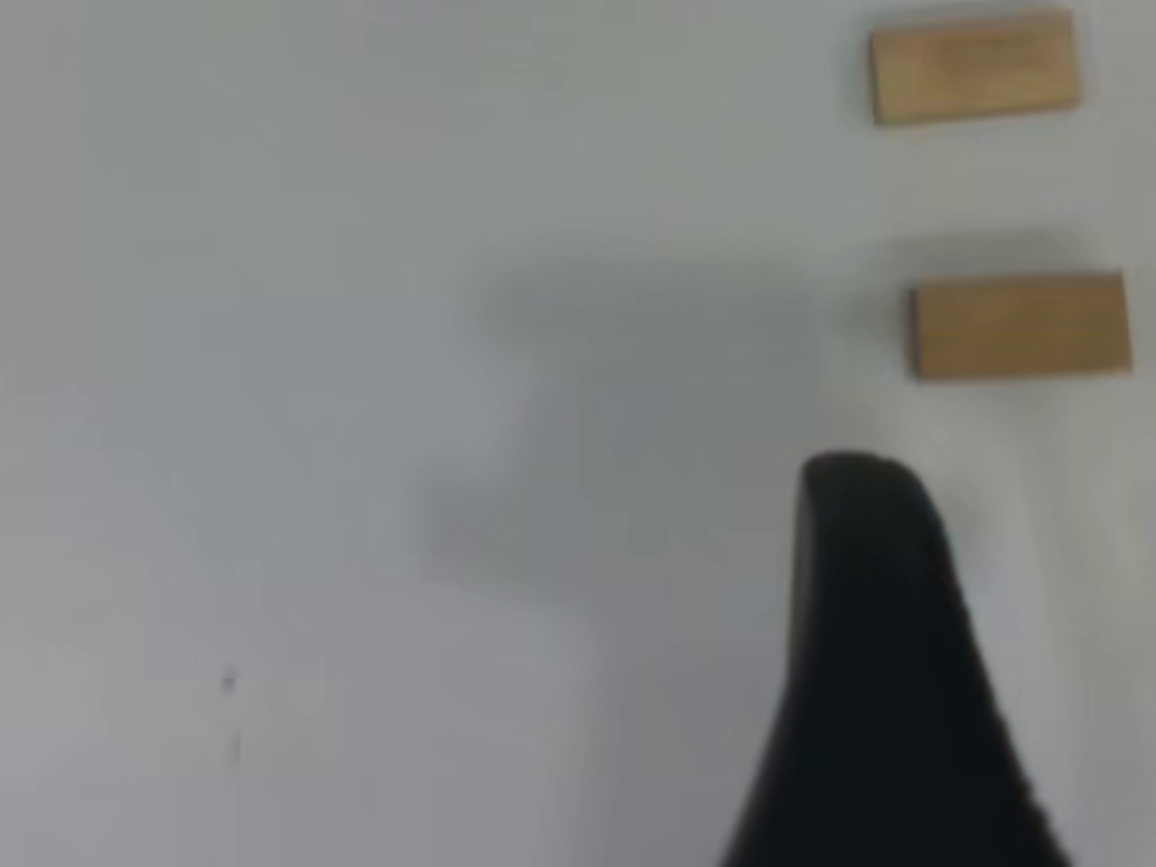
Quick question, how long is the flat block at (974, 68)? Reply in plain English.

Maybe 2.5 inches.

Depth to the flat block at (974, 68), please. Reply in plain English.

23.0 inches from the camera.

Would the arched block at (1020, 327) go between two walls 2 inches apart? Write 1 for yes and 0 for no.

1

What's the actual width across the flat block at (974, 68)? Reply in plain English.

I'd estimate 1.3 inches.

what depth is the arched block at (1020, 327) at
Reply in plain English.

The depth is 21.8 inches.

What is the true 3D distance from the flat block at (974, 68) to the arched block at (1020, 327)? Reply in plain English.

Around 3.3 inches, point to point.

